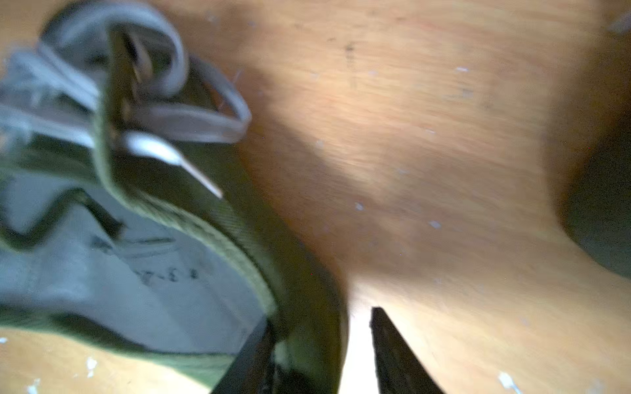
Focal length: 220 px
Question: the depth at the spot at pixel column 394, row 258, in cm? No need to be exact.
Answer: 14

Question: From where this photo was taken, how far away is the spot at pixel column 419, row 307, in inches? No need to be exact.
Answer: 5

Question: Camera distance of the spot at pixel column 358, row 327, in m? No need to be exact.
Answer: 0.14

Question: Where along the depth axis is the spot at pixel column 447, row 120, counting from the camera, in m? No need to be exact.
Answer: 0.14

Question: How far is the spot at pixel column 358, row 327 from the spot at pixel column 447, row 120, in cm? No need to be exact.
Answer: 13

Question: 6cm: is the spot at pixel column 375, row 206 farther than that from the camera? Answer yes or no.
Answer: yes

